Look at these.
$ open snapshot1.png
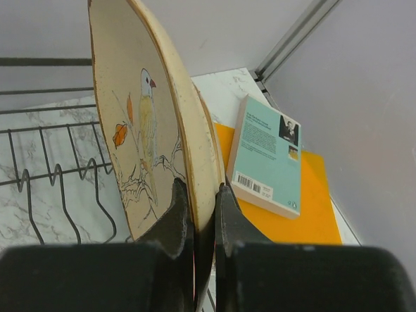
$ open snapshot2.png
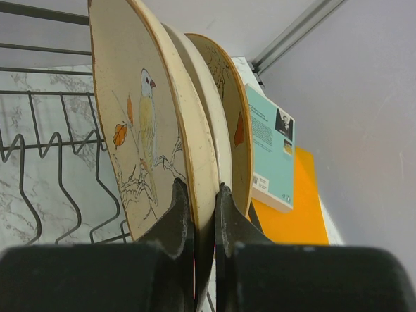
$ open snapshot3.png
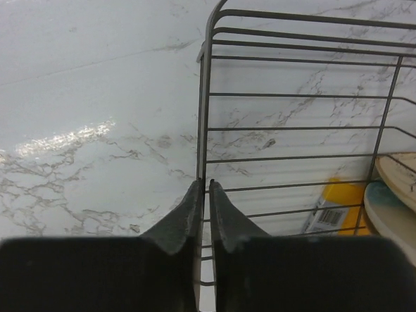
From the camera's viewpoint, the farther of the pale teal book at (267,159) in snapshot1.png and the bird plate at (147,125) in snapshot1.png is the pale teal book.
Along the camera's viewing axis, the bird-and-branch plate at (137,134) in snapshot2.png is 0.192m out.
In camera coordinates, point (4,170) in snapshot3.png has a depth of 0.236m.
